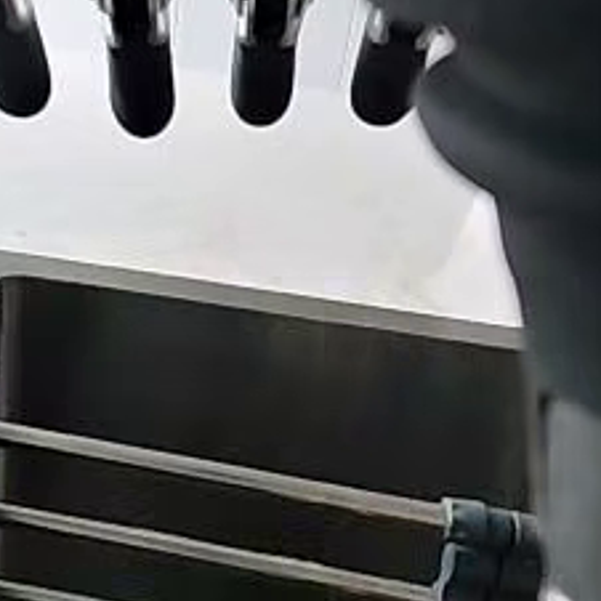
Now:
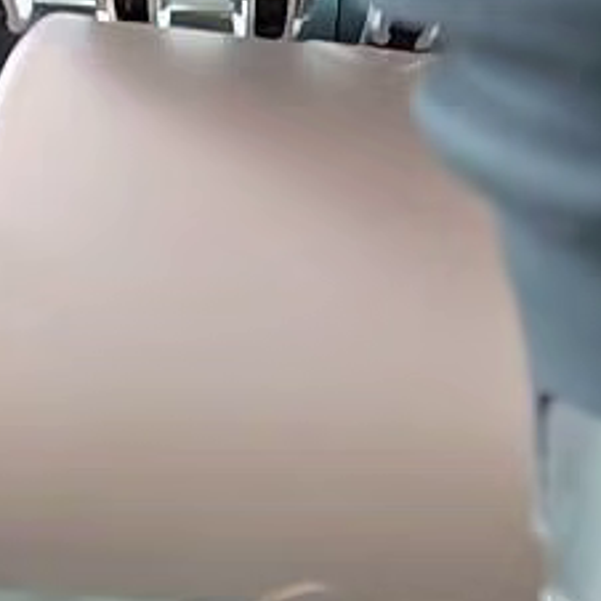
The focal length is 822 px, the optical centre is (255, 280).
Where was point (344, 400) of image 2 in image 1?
out of view
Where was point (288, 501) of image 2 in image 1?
out of view
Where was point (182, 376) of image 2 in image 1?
out of view
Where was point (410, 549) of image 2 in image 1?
out of view
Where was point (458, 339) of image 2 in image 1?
out of view
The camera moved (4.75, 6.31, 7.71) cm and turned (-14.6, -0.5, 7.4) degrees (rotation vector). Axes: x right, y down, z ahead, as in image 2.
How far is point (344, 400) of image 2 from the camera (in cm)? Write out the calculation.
In image 1: out of view, so can't triangulate
Estimated depth ≈ 9.1 cm
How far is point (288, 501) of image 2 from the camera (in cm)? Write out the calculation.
In image 1: out of view, so can't triangulate
Estimated depth ≈ 9.5 cm
